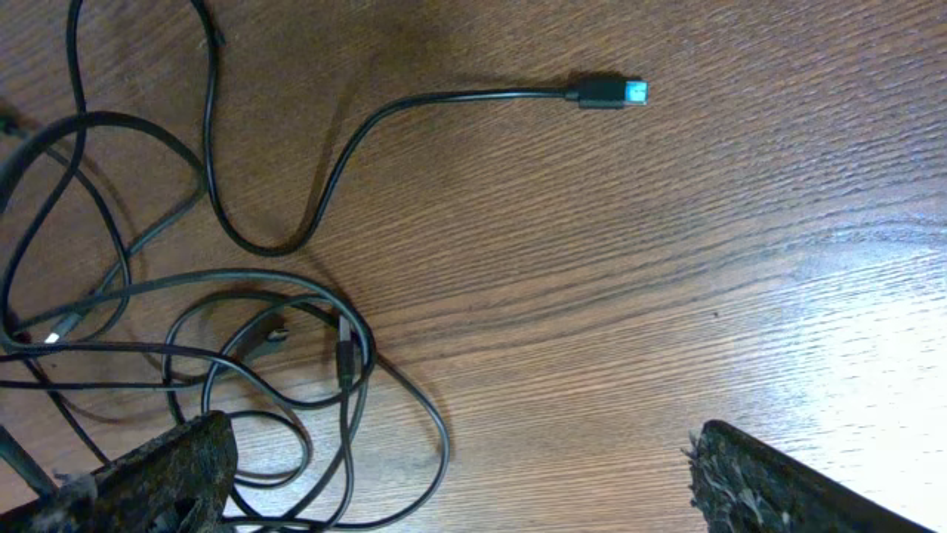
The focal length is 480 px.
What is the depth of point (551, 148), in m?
0.182
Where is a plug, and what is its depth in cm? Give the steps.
Position in the image: (602, 91)
Opposite edges: (567, 91), (647, 91)
Apparent span = 647 - 567 = 80 px
Actual span: about 2.7 cm
Depth = focal length * actual span / apparent span = 480 * 2.7 / 80 = 16.2 cm
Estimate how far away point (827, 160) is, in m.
0.160
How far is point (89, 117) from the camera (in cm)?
23.0
